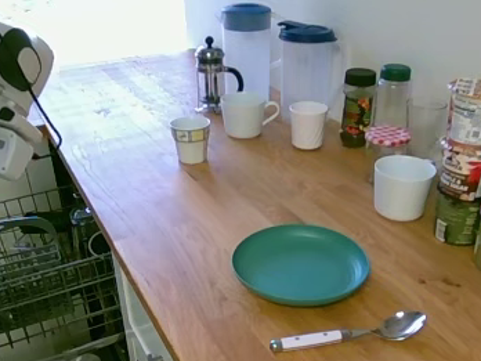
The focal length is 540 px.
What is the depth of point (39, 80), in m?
0.933
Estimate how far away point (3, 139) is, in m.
0.874
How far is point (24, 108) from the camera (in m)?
0.919
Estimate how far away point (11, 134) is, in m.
0.858
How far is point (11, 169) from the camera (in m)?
0.856
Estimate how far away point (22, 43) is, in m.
0.837
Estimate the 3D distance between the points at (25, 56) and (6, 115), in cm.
9.9
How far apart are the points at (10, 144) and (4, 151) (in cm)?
1.5
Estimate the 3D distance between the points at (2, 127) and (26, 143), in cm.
4.3
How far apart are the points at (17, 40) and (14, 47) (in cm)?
1.3
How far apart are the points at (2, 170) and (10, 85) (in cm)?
14.1
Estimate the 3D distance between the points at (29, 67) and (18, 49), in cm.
4.0
